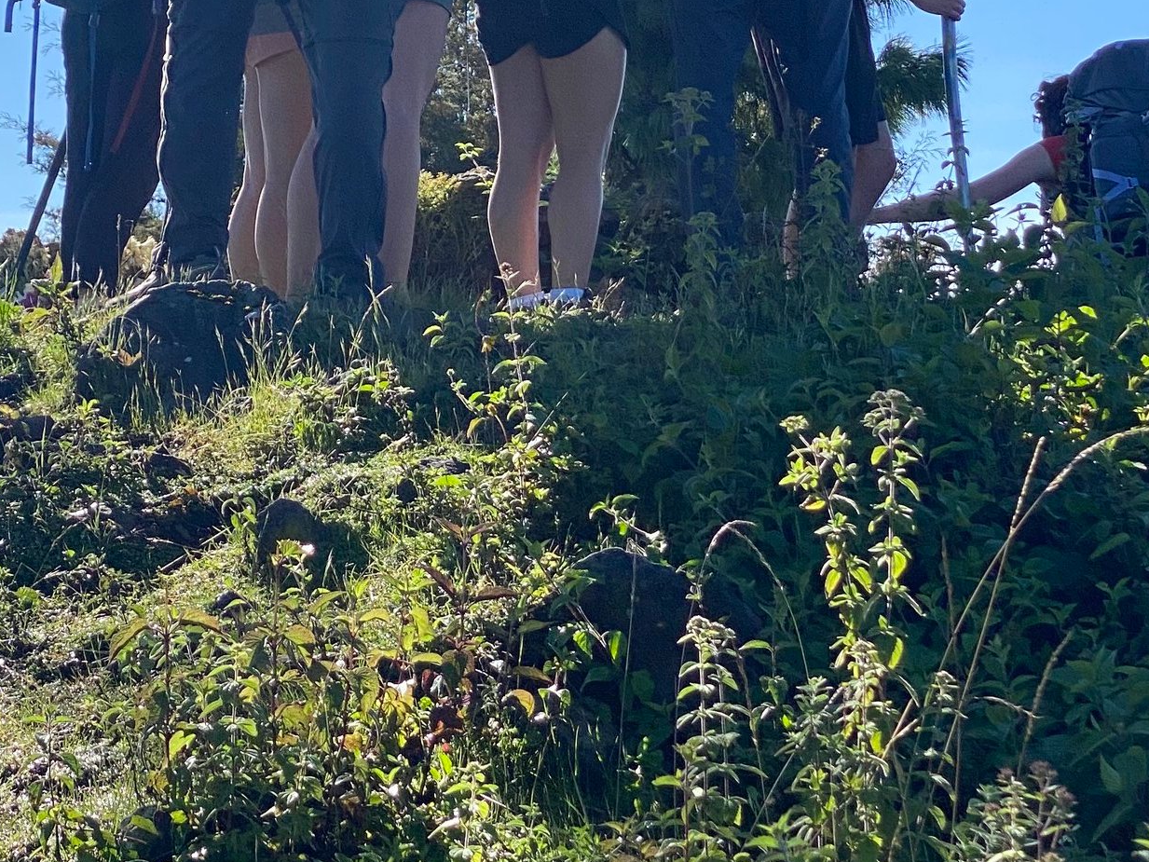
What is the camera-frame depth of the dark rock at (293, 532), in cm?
453.1
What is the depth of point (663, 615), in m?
3.84
